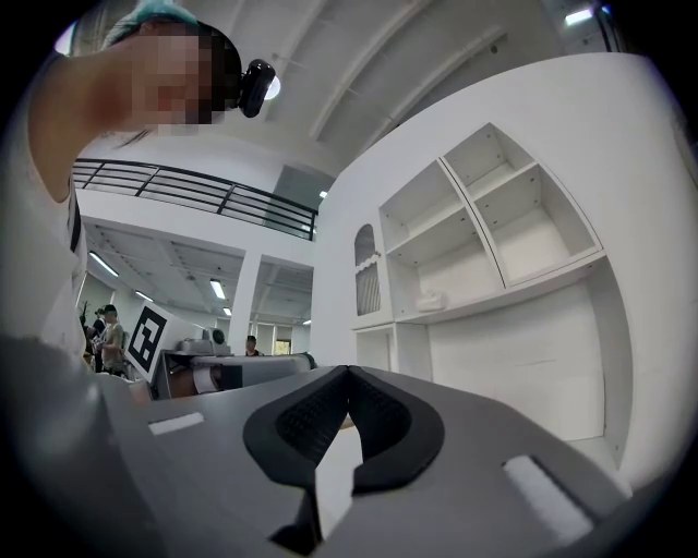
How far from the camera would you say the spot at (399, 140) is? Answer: About 126.5 cm
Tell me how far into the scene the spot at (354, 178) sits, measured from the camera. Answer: About 188.8 cm
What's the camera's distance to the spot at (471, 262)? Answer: About 63.1 cm
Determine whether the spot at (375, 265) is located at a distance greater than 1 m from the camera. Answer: No
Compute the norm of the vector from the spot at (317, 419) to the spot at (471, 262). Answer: About 80.3 cm
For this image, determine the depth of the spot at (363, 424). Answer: About 8.0 cm
